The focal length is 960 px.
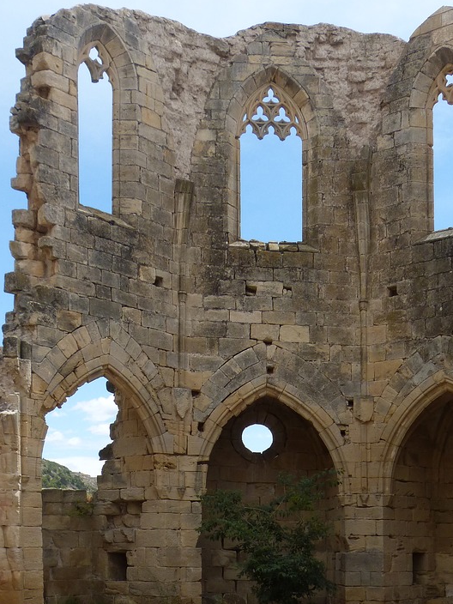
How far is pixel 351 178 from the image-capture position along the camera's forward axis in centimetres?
1458

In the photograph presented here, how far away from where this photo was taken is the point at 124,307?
13102 mm

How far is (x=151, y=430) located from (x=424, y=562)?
4561 millimetres

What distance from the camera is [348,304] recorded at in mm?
14228

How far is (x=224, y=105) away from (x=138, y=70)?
4.68 feet

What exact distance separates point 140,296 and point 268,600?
4.49 m

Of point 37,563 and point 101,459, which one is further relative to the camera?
point 101,459

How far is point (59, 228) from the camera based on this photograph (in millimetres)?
12548

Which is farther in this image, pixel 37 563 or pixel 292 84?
pixel 292 84

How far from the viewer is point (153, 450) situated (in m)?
13.2

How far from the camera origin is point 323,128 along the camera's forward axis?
14801 mm

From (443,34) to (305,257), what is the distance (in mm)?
3766

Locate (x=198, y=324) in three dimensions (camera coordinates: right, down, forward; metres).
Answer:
(-0.40, 0.33, 13.83)

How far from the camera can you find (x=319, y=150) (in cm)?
1473

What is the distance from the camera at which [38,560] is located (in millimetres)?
11386

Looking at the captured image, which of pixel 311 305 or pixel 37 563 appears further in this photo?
pixel 311 305

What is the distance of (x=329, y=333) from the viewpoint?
14.1 m

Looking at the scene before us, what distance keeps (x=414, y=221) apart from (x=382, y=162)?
1.13 m

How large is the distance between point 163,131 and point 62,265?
2.88 meters

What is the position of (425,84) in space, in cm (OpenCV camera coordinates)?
(292, -318, 1434)

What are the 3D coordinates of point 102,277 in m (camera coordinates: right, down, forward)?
(-1.64, -0.31, 12.90)
